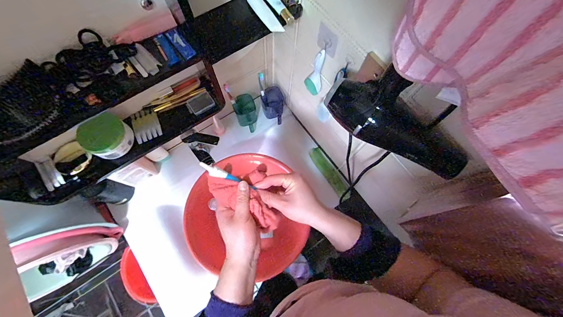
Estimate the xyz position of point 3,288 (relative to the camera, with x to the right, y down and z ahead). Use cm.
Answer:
(-40.1, 18.7, 34.5)

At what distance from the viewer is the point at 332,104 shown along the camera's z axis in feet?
1.383

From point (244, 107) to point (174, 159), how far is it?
311 mm

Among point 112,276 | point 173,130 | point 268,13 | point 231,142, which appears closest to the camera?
point 268,13

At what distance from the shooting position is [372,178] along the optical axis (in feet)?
2.264

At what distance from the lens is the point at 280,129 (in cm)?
92.3

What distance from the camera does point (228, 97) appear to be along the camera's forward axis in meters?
0.805

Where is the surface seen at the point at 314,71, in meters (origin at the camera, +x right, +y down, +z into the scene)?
(0.085, -0.220, 0.606)

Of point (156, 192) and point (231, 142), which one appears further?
point (231, 142)

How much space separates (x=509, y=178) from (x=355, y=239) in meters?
0.242

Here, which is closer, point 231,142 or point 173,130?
point 173,130

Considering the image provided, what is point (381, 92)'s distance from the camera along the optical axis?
38.4 centimetres

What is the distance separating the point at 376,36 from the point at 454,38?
0.206 meters

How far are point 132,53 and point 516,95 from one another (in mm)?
523

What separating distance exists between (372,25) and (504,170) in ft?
1.014

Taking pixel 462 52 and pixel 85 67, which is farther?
pixel 85 67

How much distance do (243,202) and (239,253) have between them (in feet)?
0.254

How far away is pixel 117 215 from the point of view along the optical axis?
0.797 metres

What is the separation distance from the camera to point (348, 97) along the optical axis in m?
0.406

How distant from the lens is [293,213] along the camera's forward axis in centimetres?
39.2

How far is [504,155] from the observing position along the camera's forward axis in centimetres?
18.3

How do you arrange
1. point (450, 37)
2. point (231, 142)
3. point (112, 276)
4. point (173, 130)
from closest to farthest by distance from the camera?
point (450, 37), point (173, 130), point (231, 142), point (112, 276)

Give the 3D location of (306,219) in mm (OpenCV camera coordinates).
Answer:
(40, 98, 389)
